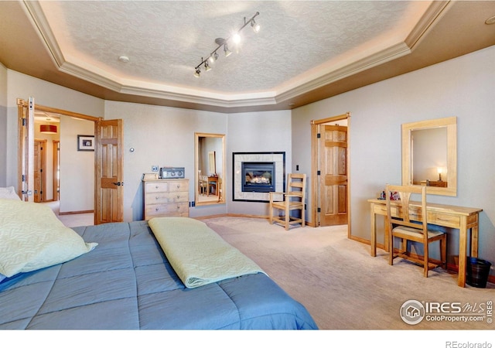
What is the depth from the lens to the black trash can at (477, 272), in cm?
240.6
